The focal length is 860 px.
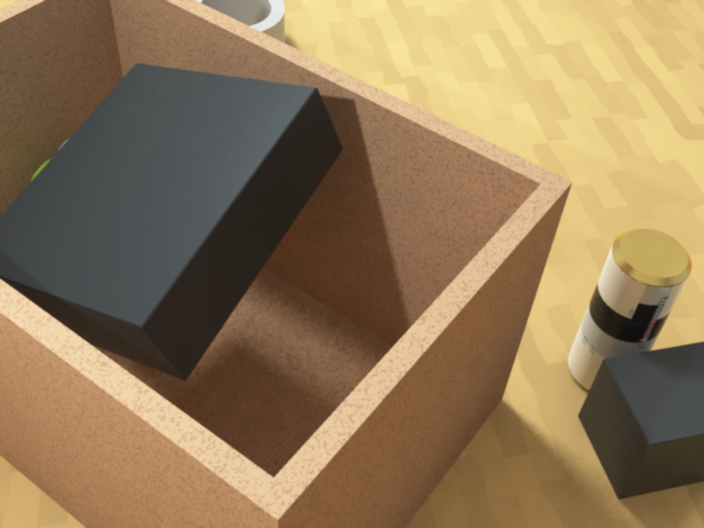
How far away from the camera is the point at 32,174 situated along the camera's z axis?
2.151 feet

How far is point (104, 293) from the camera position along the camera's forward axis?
0.451m

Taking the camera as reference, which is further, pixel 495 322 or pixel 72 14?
pixel 72 14

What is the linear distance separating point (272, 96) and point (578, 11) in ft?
2.115

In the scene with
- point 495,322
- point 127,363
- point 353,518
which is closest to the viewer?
point 353,518

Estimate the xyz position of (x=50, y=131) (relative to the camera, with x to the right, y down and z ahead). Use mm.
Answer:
(-227, -100, 650)

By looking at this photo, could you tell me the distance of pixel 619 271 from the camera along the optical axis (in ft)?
1.880

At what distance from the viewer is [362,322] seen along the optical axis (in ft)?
2.239

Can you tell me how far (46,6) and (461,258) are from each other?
0.331 meters

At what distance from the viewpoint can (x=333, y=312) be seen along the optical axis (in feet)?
2.283

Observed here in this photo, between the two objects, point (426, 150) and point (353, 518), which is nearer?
point (353, 518)

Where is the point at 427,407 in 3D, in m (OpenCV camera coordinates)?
(0.040, 0.077, 0.462)

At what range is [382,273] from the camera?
0.628m

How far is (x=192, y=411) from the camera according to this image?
626 mm

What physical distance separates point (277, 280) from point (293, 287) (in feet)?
0.050

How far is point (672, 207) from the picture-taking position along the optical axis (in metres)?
0.808

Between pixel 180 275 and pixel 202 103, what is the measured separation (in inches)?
5.38
